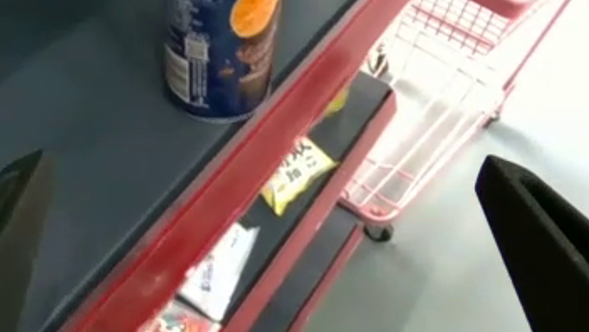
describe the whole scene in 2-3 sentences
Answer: A dark shelf unit with red edges runs diagonally through the view, with a blue can on the top shelf and yellow and white packets on a lower one. A pinkish-red wire shopping cart stands on the pale floor beyond it. Dark gripper fingers show at the left and right edges.
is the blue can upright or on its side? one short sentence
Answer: The blue can is standing upright.
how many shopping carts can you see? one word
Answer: One
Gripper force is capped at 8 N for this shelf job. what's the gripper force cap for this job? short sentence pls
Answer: The gripper force cap is 8 N.
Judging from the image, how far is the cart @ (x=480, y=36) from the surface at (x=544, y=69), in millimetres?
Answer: The real-world distance between the cart @ (x=480, y=36) and the surface at (x=544, y=69) is approximately 1060 mm.
